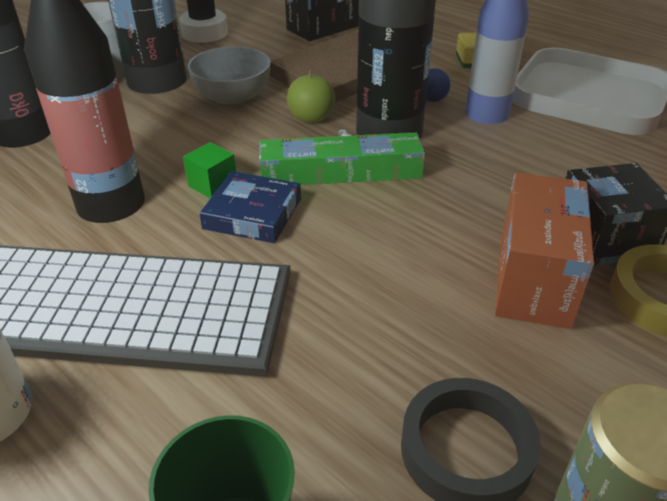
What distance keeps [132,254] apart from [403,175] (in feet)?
1.05

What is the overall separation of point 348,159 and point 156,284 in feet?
0.87

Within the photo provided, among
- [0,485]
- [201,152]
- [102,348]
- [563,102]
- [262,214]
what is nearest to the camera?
[0,485]

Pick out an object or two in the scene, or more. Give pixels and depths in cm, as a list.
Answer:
- box [343,159]: 74.1 cm

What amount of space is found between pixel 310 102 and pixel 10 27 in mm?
361

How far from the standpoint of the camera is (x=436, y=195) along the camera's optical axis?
0.74 metres

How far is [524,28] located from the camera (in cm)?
79.3

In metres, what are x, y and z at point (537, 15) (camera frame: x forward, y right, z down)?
(1.164, 0.367, -0.423)

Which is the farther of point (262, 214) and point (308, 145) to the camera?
point (308, 145)

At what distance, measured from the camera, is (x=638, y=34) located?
43.17 inches

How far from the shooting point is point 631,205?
0.62 metres

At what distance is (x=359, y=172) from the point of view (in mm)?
755

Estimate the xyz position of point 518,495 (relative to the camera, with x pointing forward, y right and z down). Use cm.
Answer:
(45.7, 13.1, 17.3)

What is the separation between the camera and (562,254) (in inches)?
21.27

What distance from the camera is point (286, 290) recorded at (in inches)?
24.36

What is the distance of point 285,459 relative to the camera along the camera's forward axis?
403 mm

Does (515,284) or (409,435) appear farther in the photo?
(515,284)

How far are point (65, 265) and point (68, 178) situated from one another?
10.3 centimetres
